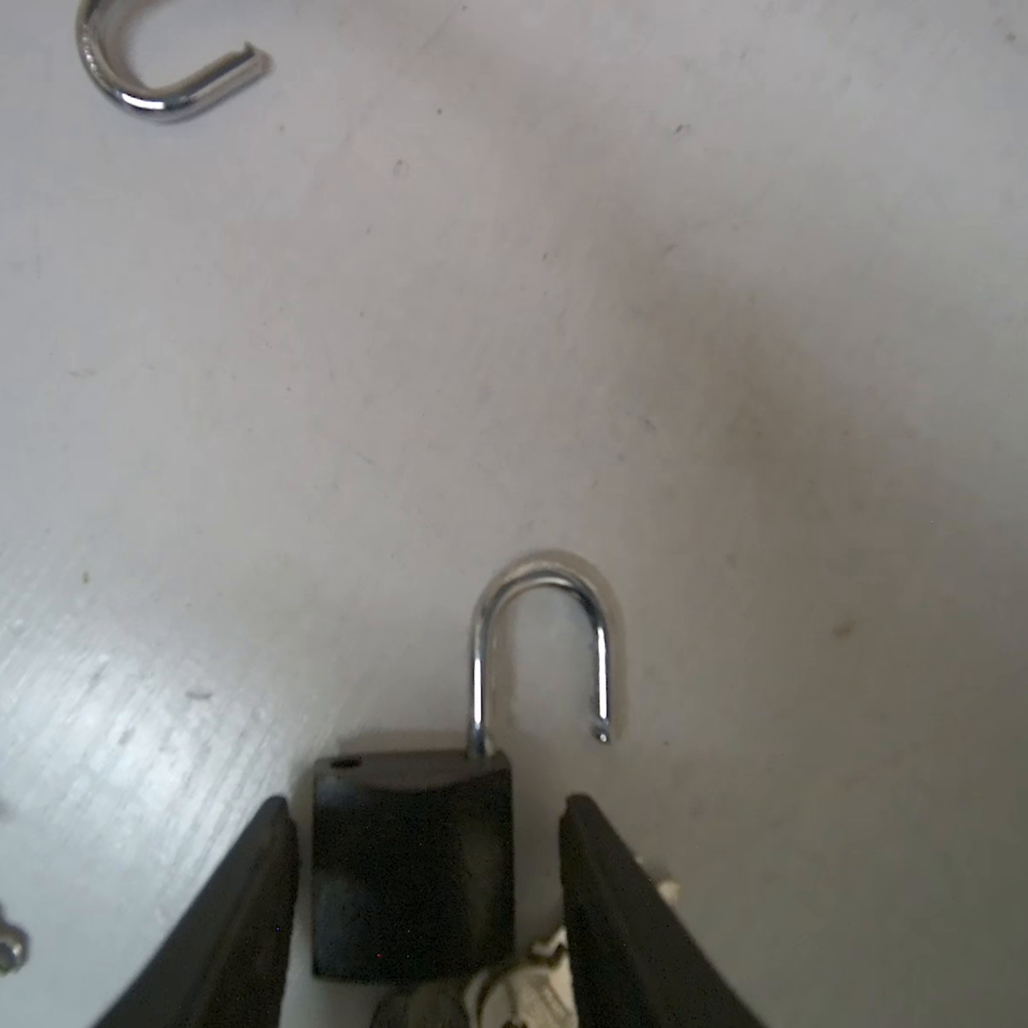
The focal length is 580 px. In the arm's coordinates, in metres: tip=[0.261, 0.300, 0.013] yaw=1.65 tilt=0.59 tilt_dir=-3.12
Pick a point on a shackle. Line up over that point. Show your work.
Shackle: at (546, 571)
Where the gripper would land: (425, 829)
Error right in the picture ≈ 0.022 m
Error up in the picture ≈ 0.039 m
Picture right, in the arm's axes = (cos(yaw), sin(yaw)) = (cos(1.65), sin(1.65)) = (-0.079, 0.997)
Picture up, in the arm's axes = (-sin(yaw), cos(yaw)) = (-0.997, -0.079)
Move = error right * picture right + error up * picture up = 0.022 * (-0.079, 0.997) + 0.039 * (-0.997, -0.079) = (-0.041, 0.019) m
Target = tip + move = (0.261, 0.300) + (-0.041, 0.019) = (0.220, 0.319) m
Length of the move = sqrt((-0.041)^2 + 0.019^2) = 0.045 m
Already lined up (within 0.02 m)? 0.045 >= 0.02, so no
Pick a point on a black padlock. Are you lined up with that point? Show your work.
Black padlock: at (410, 863)
Where the gripper would land: (425, 829)
Error right in the picture ≈ -0.002 m
Error up in the picture ≈ -0.002 m
Picture right, in the arm's axes = (cos(yaw), sin(yaw)) = (cos(1.65), sin(1.65)) = (-0.079, 0.997)
Picture up, in the arm's axes = (-sin(yaw), cos(yaw)) = (-0.997, -0.079)
Move = error right * picture right + error up * picture up = -0.002 * (-0.079, 0.997) + (-0.002) * (-0.997, -0.079) = (0.002, -0.002) m
Target = tip + move = (0.261, 0.300) + (0.002, -0.002) = (0.263, 0.298) m
Length of the move = sqrt(0.002^2 + (-0.002)^2) = 0.003 m
Lined up (within 0.02 m)? 0.003 < 0.02, so yes
